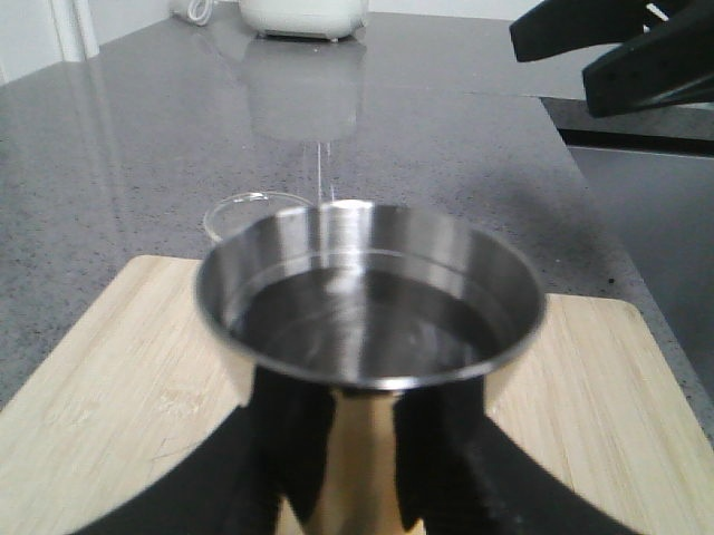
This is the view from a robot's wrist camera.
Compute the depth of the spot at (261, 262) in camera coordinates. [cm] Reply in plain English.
The spot at (261, 262) appears at a camera distance of 9 cm.
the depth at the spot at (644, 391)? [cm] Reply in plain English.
The depth of the spot at (644, 391) is 24 cm.
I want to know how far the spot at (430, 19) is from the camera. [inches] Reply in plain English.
In camera coordinates, the spot at (430, 19) has a depth of 46 in.
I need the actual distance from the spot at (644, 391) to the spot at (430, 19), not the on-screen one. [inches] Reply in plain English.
Straight-line distance, the spot at (644, 391) to the spot at (430, 19): 42 in.
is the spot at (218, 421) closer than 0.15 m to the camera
no
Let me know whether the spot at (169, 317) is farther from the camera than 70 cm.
no
